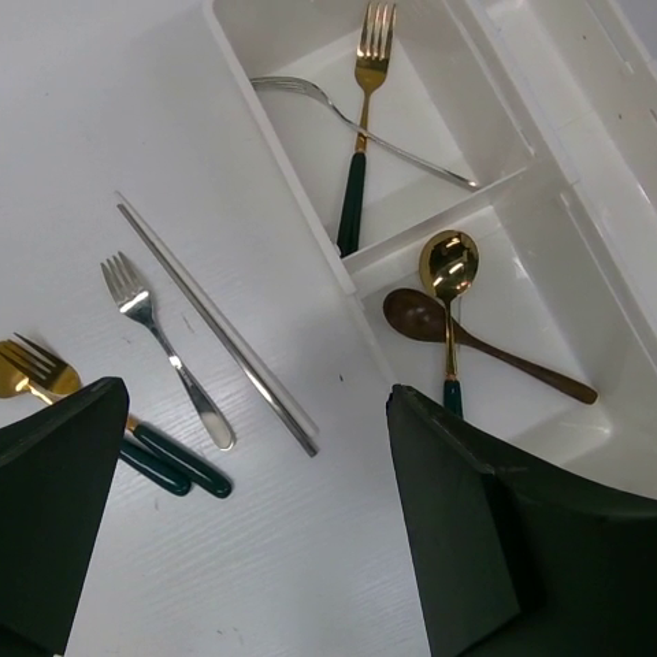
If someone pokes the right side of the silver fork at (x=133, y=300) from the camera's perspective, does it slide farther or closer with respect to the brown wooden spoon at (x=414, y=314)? farther
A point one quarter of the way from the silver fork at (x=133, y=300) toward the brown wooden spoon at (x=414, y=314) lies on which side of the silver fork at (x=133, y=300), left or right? right
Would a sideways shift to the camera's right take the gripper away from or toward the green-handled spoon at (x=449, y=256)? toward
